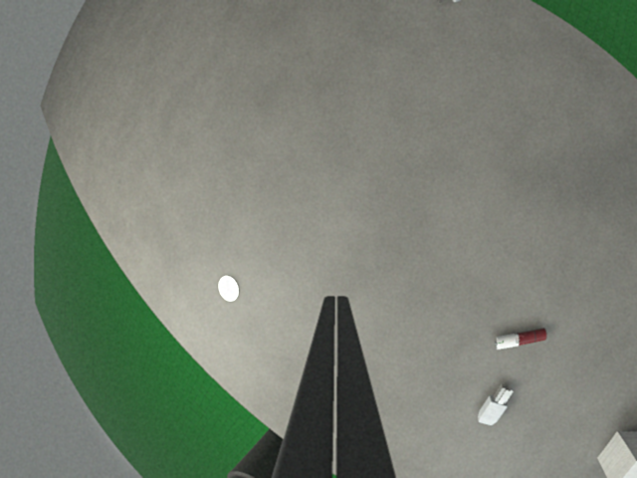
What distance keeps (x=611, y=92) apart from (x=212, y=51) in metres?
0.417

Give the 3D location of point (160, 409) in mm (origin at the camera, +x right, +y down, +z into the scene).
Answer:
(-1315, 1399, 1837)

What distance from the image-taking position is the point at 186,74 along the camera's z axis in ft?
0.957

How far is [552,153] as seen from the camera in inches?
6.47

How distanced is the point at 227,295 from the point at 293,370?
0.101 metres

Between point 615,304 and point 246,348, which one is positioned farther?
point 246,348

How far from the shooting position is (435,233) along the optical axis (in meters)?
0.207

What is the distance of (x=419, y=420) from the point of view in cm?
22.0

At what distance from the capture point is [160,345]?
169.0 centimetres

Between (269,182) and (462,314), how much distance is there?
0.658 ft

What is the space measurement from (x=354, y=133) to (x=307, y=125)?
4.4 cm

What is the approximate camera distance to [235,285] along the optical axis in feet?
0.912

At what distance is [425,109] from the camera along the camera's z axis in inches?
7.89

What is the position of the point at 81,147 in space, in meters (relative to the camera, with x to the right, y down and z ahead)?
(-0.476, -0.180, 0.418)

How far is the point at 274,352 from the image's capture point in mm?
270

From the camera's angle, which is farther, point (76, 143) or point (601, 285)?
point (76, 143)

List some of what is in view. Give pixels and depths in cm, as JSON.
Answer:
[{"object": "battery", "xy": [521, 339], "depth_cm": 17.6}, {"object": "plug", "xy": [495, 405], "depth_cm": 18.3}, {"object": "coin", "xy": [229, 288], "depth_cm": 28.1}]

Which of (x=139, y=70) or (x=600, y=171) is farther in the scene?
(x=139, y=70)
